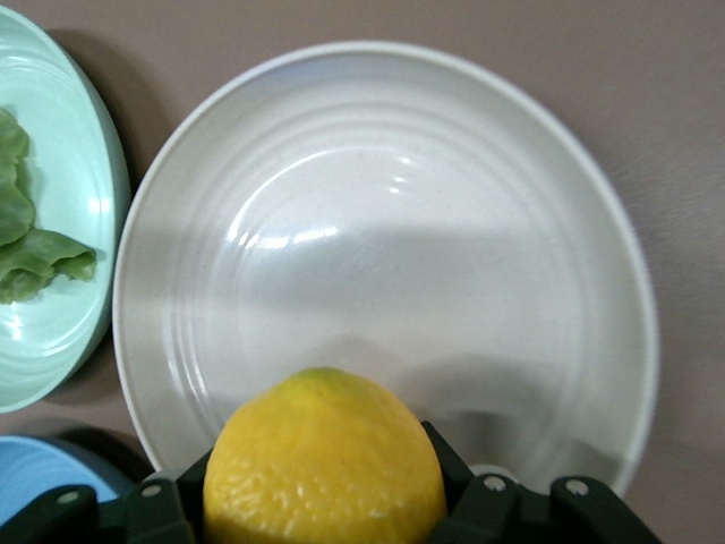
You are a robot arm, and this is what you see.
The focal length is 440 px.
* **camera depth of the spot at (692, 136):** 5.4 inches
* **closer one (the spot at (617, 501), the spot at (681, 146)):** the spot at (617, 501)
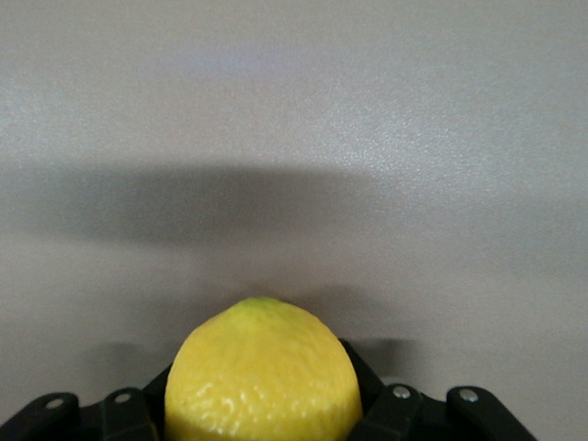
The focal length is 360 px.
* **camera depth of the spot at (289, 119):** 5.4 inches
